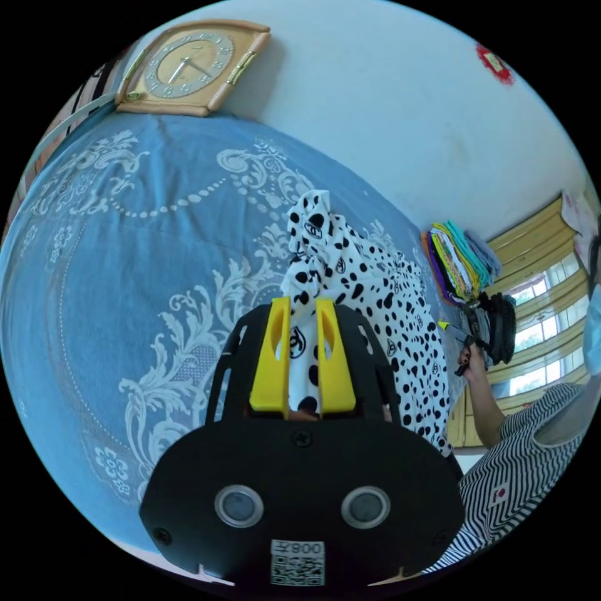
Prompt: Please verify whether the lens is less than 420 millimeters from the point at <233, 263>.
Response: Yes

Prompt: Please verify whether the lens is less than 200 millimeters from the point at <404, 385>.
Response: No

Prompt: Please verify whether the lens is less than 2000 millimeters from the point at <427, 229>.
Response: Yes

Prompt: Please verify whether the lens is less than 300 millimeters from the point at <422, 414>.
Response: No

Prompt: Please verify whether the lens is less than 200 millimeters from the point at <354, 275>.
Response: No

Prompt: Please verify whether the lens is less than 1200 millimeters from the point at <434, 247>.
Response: Yes

